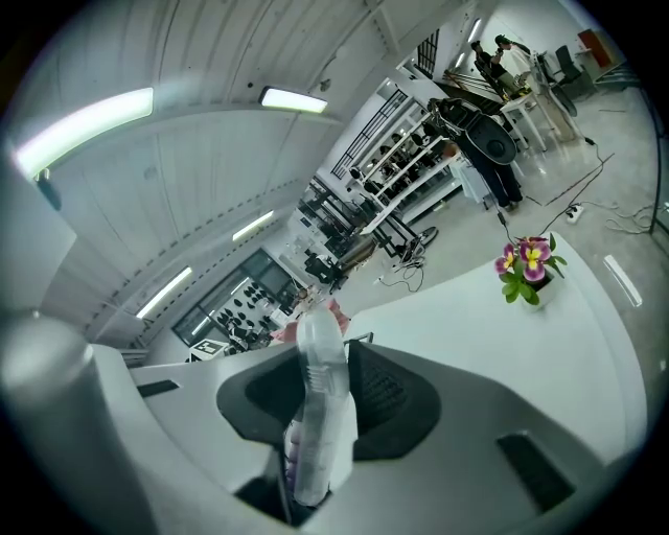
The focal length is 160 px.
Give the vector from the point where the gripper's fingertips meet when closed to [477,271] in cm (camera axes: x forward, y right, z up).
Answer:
(25.3, 41.0, 3.5)

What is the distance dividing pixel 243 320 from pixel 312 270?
8.006 ft

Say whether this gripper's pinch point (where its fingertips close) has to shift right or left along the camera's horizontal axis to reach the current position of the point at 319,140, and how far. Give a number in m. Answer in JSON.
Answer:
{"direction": "left", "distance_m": 0.369}

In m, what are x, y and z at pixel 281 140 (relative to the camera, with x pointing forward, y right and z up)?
(2.294, -0.940, 2.202)

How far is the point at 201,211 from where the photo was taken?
79.54 inches

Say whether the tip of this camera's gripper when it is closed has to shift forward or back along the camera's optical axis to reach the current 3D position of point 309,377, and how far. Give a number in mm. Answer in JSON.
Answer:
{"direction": "back", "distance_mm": 20}

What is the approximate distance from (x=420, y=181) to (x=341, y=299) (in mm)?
2964

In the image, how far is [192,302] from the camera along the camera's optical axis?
130.37 inches

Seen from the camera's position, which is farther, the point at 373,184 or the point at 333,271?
the point at 333,271

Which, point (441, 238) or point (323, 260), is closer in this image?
point (441, 238)

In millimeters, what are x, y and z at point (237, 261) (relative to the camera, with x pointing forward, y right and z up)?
(4263, -2880, 95)

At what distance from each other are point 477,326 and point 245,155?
297.6 cm

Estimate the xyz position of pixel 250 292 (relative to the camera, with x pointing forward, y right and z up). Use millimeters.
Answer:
(4336, -2510, -806)

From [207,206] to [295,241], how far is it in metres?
2.931

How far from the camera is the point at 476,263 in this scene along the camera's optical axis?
4.138 ft

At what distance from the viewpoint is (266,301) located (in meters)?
4.145

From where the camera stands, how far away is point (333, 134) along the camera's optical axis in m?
3.138

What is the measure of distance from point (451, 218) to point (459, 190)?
3.360 feet

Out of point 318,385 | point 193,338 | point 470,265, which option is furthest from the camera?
point 193,338

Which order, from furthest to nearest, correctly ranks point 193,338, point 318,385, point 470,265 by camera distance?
point 193,338, point 470,265, point 318,385

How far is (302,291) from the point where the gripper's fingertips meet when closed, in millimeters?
4599

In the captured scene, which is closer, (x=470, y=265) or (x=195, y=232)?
(x=470, y=265)

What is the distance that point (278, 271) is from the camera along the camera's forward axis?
190.85 inches

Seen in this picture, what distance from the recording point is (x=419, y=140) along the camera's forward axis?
2.172m

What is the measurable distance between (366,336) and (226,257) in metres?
4.857

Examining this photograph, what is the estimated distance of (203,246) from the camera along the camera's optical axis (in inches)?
105.08

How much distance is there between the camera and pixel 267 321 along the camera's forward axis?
4.303 metres
